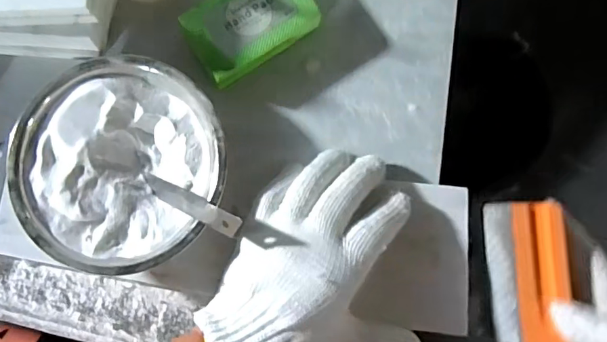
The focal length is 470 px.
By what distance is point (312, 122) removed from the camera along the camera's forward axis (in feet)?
1.214

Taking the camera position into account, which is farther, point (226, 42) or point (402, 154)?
point (402, 154)

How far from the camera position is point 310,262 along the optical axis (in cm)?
30.2

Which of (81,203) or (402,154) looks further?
(402,154)

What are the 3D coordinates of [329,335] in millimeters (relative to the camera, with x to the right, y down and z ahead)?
(14, 105, 318)

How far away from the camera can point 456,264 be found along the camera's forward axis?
359 mm

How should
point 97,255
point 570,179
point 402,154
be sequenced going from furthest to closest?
point 570,179 → point 402,154 → point 97,255

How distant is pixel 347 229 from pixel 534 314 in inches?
4.77

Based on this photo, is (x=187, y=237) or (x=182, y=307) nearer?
(x=187, y=237)

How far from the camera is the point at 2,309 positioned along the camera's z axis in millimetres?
336

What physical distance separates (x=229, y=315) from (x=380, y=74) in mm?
212

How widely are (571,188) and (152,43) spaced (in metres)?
1.263

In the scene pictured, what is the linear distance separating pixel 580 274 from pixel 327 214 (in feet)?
0.546

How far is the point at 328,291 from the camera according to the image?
0.974 ft

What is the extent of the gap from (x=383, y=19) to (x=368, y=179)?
135 mm

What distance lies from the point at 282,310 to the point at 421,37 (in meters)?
0.235

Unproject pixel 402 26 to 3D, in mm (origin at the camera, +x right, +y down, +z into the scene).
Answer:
(74, -114, 389)

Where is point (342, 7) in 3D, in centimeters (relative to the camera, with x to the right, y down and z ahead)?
(2.8, -12.9, 38.0)

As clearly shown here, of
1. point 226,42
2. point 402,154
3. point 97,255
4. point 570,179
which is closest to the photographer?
point 97,255

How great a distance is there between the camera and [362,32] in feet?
1.255

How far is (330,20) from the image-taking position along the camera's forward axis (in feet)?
1.241

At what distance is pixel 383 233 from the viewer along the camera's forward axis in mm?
324

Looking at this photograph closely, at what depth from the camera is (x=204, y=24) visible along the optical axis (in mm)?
338
